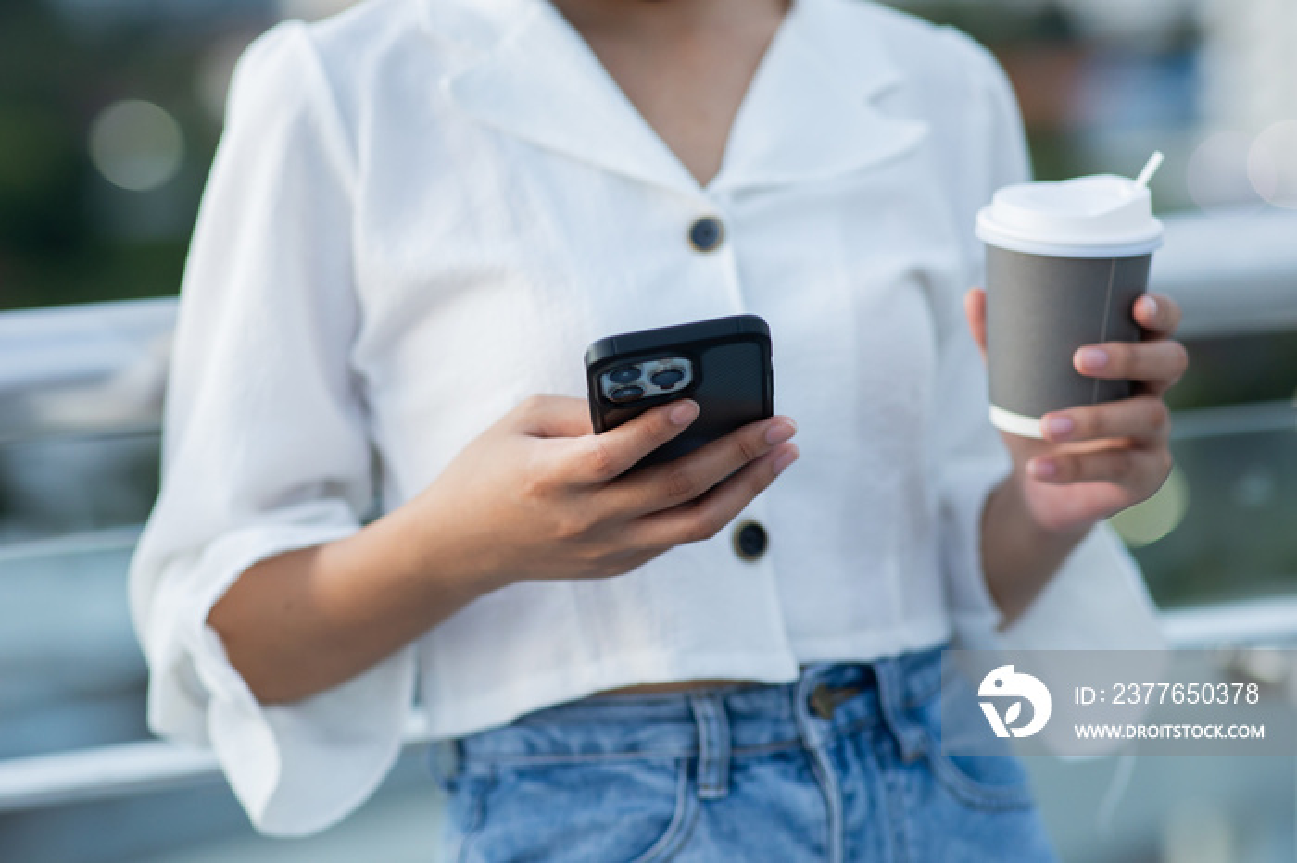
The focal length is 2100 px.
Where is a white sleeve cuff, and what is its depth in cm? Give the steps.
Pixel: (260, 737)
Edge pixels: (182, 560), (349, 812)
Span in the image = sqrt((349 - 182)^2 + (812 - 560)^2) = 302 px
True span ≈ 15.9 cm
Depth = focal length * true span / span in the image = 2100 * 15.9 / 302 = 110.6 cm
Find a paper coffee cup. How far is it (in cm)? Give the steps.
Pixel: (1060, 289)
Edge pixels: (1018, 434), (1094, 176)
Span in the image = sqrt((1094 - 1018)^2 + (434 - 176)^2) = 269 px
True span ≈ 13.0 cm
Depth = focal length * true span / span in the image = 2100 * 13.0 / 269 = 101.5 cm
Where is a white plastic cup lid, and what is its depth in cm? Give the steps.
Pixel: (1073, 219)
Edge pixels: (977, 219), (1157, 219)
Span in the image = 1157 - 977 = 180 px
True span ≈ 8.6 cm
Depth = focal length * true span / span in the image = 2100 * 8.6 / 180 = 100.3 cm
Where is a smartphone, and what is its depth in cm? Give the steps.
Pixel: (684, 375)
Edge pixels: (588, 387), (773, 369)
Span in the image = sqrt((773 - 588)^2 + (387 - 369)^2) = 186 px
True span ≈ 8.1 cm
Depth = focal length * true span / span in the image = 2100 * 8.1 / 186 = 91.5 cm
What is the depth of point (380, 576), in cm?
104.5
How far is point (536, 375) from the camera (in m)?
1.05
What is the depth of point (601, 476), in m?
0.92
